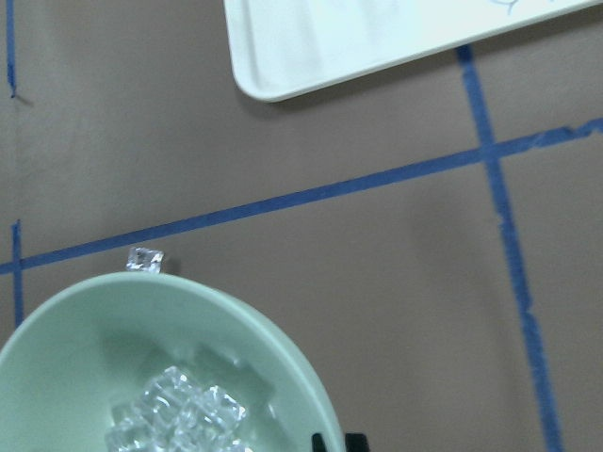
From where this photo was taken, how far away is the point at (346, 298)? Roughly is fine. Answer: around 0.30 m
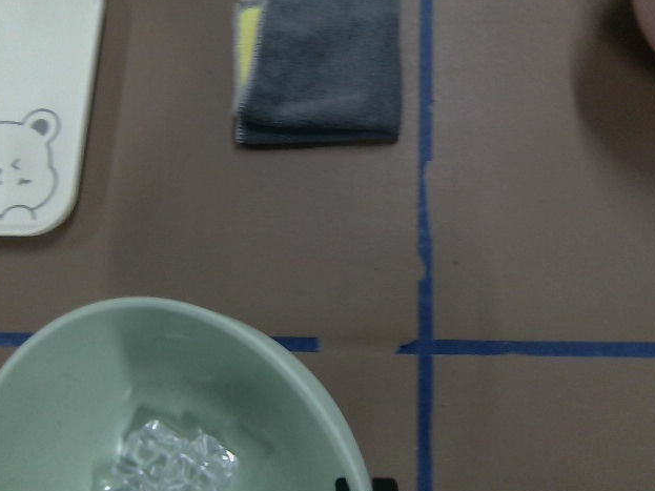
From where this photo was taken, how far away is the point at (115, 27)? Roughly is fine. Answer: around 0.40 m
